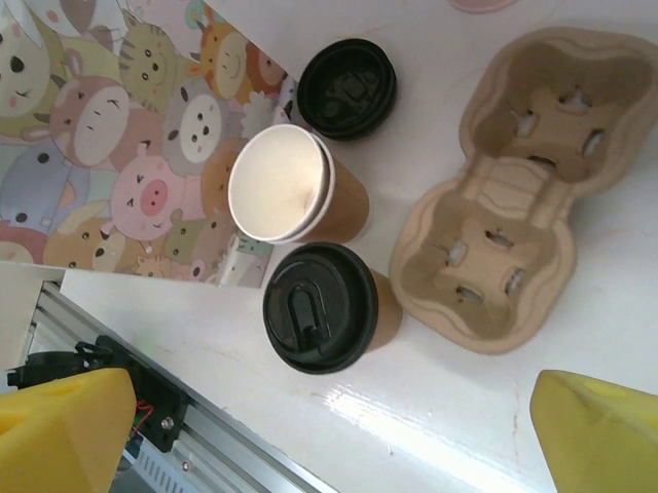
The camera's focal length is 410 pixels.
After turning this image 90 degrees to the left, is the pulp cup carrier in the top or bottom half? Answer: top
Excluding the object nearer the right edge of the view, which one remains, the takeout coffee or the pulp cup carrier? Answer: the takeout coffee
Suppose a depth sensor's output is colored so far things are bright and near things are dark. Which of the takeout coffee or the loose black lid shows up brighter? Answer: the loose black lid
